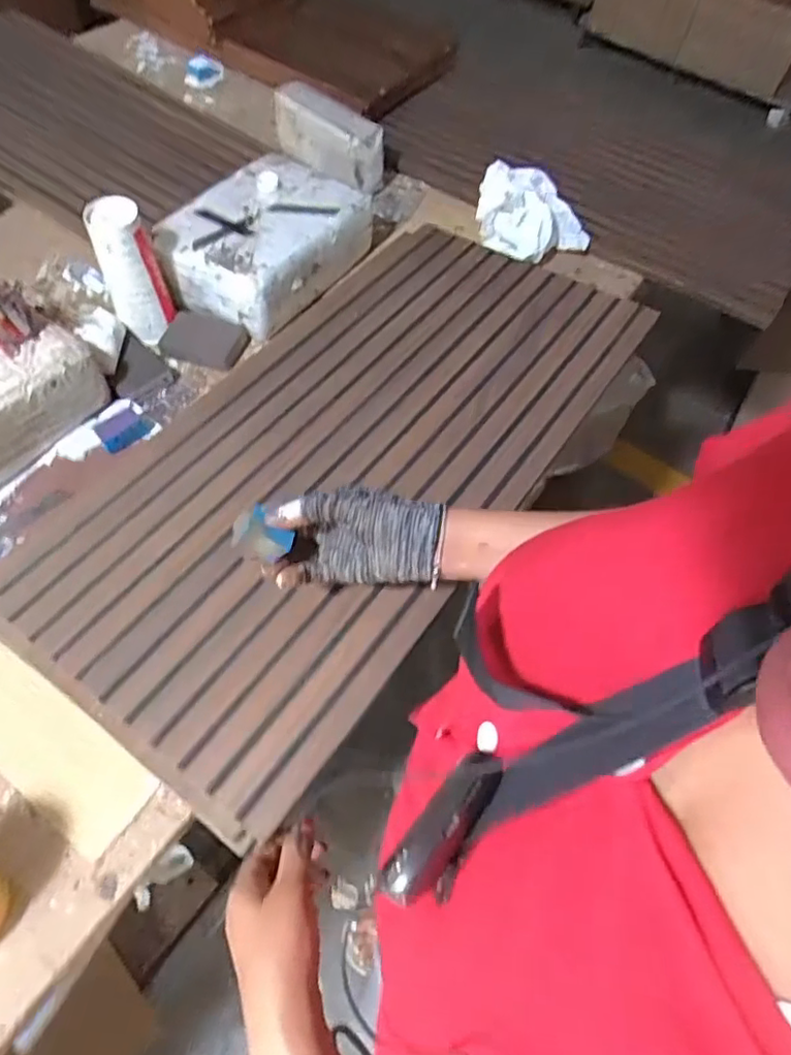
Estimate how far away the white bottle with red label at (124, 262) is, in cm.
80.9
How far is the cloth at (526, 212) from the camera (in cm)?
93.6
